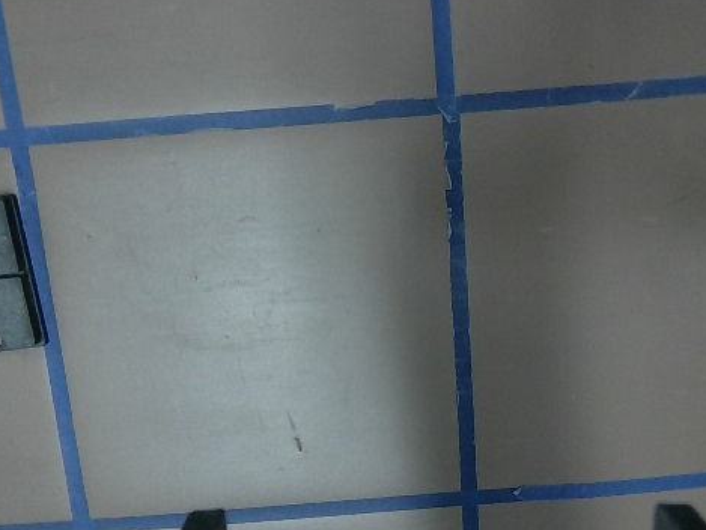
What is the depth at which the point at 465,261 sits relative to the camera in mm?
404

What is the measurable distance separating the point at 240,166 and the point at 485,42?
5.98 inches

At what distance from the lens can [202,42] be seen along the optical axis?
0.384 metres

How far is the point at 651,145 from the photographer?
1.274 feet

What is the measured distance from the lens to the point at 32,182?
401 millimetres

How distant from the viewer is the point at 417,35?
1.249 feet

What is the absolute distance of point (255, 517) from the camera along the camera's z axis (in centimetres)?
43.9

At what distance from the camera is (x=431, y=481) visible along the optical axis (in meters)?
0.431

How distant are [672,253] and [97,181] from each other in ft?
1.091

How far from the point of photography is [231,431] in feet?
1.403

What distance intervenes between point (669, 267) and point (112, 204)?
1.060 ft

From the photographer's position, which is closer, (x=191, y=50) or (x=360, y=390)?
(x=191, y=50)

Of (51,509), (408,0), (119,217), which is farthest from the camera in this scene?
(51,509)

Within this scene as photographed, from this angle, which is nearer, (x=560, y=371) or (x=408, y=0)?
(x=408, y=0)

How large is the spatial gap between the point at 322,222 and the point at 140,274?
110 millimetres

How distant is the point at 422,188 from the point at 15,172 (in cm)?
22.8

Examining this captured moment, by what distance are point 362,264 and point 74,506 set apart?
0.773 feet

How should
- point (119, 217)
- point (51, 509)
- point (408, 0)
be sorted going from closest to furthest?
point (408, 0), point (119, 217), point (51, 509)

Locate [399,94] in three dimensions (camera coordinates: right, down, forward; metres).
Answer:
(0.026, -0.095, 0.387)

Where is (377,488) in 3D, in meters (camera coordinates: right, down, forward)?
(0.015, 0.139, 0.433)

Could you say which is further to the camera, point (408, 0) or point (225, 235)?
point (225, 235)

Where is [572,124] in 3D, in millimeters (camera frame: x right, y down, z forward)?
(123, -79, 387)

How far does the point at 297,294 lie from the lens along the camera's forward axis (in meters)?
0.410
